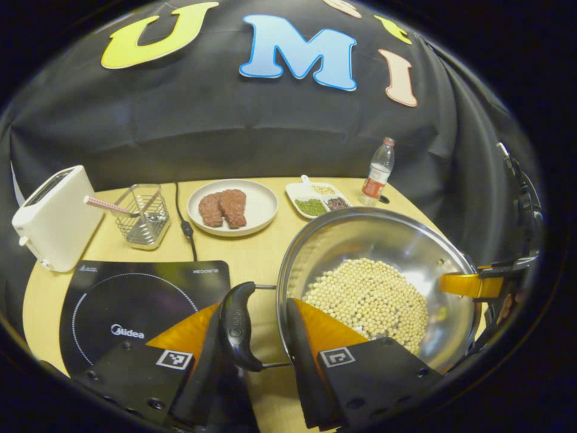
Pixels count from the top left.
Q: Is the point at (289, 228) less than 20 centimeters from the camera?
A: no
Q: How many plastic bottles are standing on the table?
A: One bottle
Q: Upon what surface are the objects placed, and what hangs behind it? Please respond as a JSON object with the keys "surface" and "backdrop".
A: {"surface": "light wooden table", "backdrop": "black cloth"}
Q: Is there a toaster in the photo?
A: Yes, there is a white toaster on the left side of the table.
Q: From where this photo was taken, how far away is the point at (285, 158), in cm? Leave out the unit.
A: 59.8
